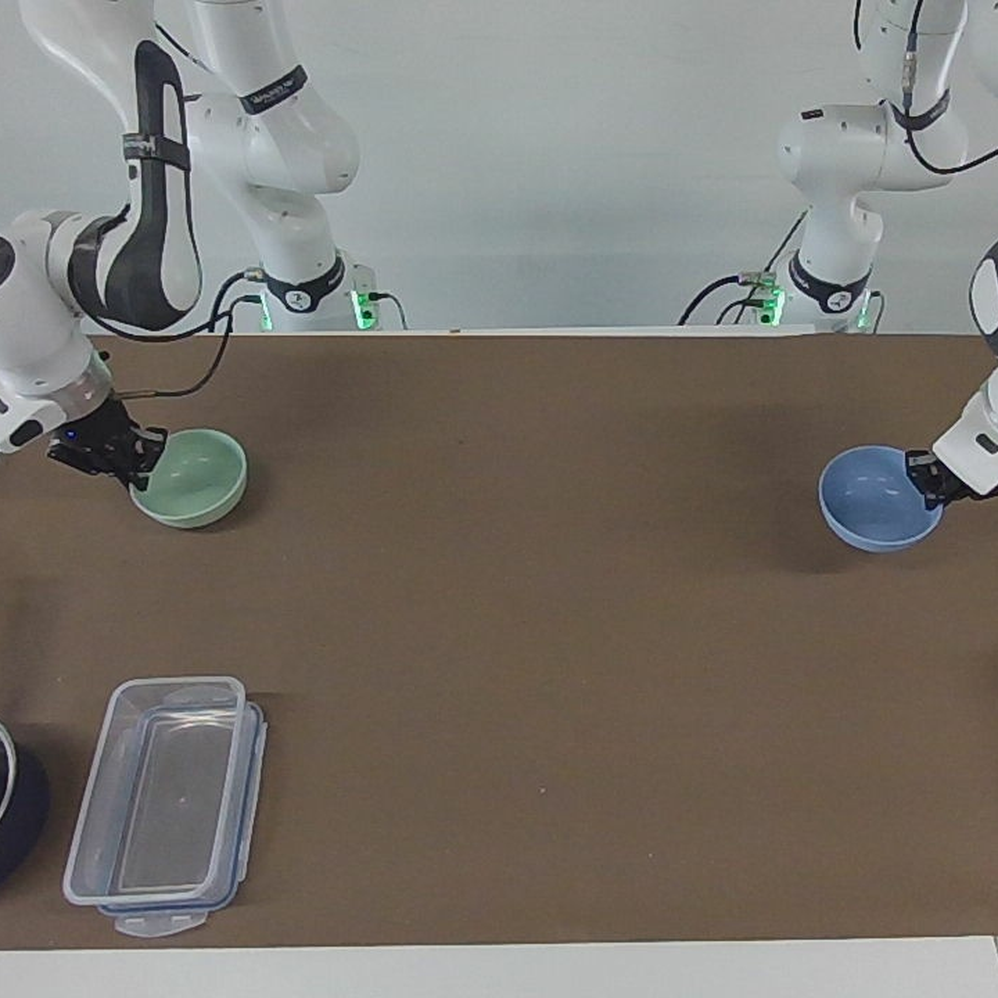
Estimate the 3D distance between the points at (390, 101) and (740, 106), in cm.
66.5
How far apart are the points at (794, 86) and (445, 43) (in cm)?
65.3
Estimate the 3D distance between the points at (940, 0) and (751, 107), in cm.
70.9
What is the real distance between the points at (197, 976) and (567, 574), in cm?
53.6
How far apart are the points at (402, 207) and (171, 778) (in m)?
1.278
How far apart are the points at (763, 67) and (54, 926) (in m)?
1.648
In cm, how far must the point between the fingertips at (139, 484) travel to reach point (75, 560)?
11.4
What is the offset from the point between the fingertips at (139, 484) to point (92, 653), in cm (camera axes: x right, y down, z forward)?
-0.8, 18.9, -8.8
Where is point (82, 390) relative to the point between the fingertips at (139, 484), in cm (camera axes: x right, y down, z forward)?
4.3, -8.9, -19.5
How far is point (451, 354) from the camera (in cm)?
122.2
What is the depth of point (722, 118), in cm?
165.0
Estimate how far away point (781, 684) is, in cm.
94.2
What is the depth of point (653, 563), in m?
1.026
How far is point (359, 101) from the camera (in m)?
1.594
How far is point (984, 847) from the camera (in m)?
0.840
